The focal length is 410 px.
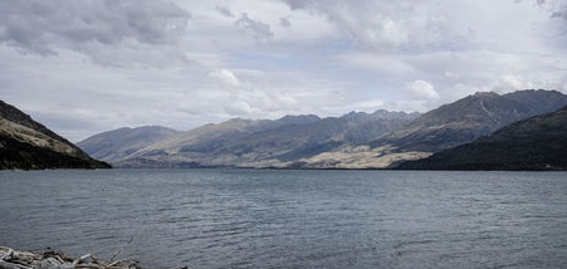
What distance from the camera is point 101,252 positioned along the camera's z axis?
1525 inches

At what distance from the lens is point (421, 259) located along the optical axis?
123ft

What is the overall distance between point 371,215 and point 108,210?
46782 millimetres

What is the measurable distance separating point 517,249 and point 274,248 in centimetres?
2497

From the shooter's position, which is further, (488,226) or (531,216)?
(531,216)

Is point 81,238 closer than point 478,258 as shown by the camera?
No

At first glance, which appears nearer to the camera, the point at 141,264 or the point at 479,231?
the point at 141,264

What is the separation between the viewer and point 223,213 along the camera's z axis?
73919 millimetres

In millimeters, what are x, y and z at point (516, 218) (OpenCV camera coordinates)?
(38801, 14055, 68901)

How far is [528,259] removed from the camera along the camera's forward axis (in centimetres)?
3743

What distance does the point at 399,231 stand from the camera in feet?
176

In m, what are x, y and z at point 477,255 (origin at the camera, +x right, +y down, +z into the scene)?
(18.45, 11.62, 39.22)

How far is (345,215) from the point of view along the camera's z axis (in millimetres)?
71767

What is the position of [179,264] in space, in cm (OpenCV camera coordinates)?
(-899, 1126, 3529)

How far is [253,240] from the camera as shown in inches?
1858

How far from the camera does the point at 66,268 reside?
21.8 m

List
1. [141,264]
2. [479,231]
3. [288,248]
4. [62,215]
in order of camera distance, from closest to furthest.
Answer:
[141,264]
[288,248]
[479,231]
[62,215]

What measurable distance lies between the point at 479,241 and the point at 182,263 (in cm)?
3296

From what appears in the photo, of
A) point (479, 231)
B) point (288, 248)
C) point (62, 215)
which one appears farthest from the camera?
point (62, 215)

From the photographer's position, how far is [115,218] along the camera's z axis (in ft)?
209

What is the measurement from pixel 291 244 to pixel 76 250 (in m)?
21.5

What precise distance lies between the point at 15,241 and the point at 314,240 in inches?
1241

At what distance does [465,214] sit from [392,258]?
4297 cm
